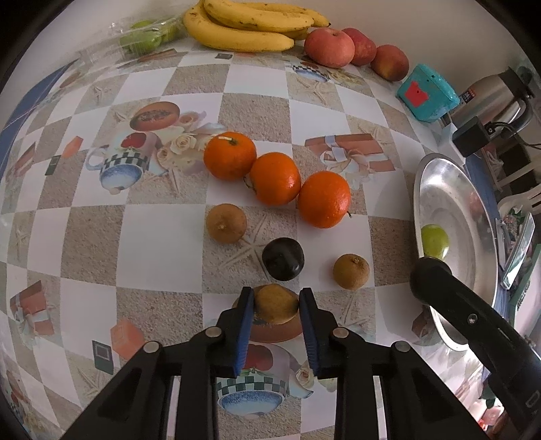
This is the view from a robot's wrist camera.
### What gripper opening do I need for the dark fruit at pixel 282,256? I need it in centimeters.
Around 2.5cm, I'd say.

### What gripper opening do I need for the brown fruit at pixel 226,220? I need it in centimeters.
Around 2.5cm, I'd say.

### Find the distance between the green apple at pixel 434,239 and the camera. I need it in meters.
The green apple at pixel 434,239 sits about 0.141m away.

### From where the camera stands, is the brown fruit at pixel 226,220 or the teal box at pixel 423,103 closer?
The brown fruit is closer.

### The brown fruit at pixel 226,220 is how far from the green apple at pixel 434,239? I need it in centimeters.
My estimate is 16.9cm.

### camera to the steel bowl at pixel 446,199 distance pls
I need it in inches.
Roughly 8.1in from the viewpoint.

